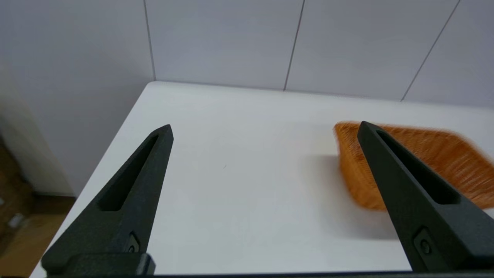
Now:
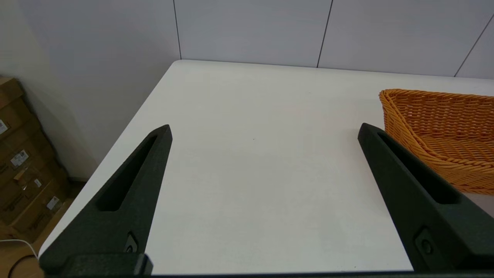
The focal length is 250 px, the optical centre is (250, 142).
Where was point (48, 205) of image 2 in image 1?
[11, 223]
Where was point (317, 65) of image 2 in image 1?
[284, 88]
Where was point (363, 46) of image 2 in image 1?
[325, 73]
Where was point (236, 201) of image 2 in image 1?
[208, 230]
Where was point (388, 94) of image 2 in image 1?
[341, 127]
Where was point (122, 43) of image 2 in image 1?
[94, 64]
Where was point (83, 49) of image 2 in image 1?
[52, 68]
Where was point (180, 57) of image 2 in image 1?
[154, 78]
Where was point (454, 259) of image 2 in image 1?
on the gripper
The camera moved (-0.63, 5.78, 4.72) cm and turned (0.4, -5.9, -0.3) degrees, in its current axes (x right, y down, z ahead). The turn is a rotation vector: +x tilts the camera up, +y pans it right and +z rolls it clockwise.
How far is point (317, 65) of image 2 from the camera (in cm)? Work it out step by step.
Same point in image 1: (284, 88)
Lens distortion: small
With the camera's turn undone = (284, 88) rotated by (-0.4, 5.9, 0.3) degrees = (311, 89)
Disparity in y = 89 - 65 = 24 px
Pixels from centre = 89 - 142 = -53 px
Depth = (focal length * move down - pixels from centre * move ahead) / disparity = (250 * 5.78 - (-53) * 4.72) / 24 = (1445 - (-250.16)) / 24 = 1695.16 / 24 = 70.6 cm
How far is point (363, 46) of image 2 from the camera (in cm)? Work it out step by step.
Same point in image 1: (325, 73)
Lens distortion: small
With the camera's turn undone = (325, 73) rotated by (-0.4, 5.9, 0.3) degrees = (354, 73)
Disparity in y = 73 - 46 = 27 px
Pixels from centre = 73 - 142 = -69 px
Depth = (focal length * move down - pixels from centre * move ahead) / disparity = (250 * 5.78 - (-69) * 4.72) / 27 = (1445 - (-325.68)) / 27 = 1770.68 / 27 = 65.6 cm
